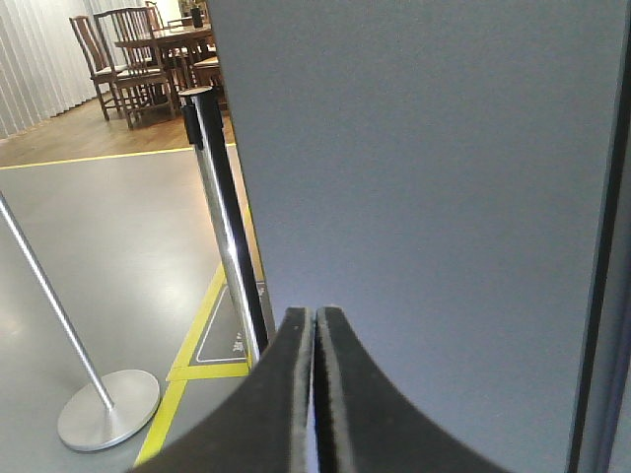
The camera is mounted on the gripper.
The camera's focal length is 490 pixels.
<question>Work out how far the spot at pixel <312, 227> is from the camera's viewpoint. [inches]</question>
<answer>I'd estimate 22 inches.</answer>
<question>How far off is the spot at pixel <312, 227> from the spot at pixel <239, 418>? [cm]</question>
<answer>Roughly 48 centimeters.</answer>
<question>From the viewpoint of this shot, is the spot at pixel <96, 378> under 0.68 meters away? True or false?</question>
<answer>False.</answer>
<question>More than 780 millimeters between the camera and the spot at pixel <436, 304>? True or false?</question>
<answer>False.</answer>
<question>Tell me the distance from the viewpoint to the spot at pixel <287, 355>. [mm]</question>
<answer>90 millimeters or so.</answer>
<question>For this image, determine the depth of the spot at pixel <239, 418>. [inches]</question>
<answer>Roughly 3 inches.</answer>
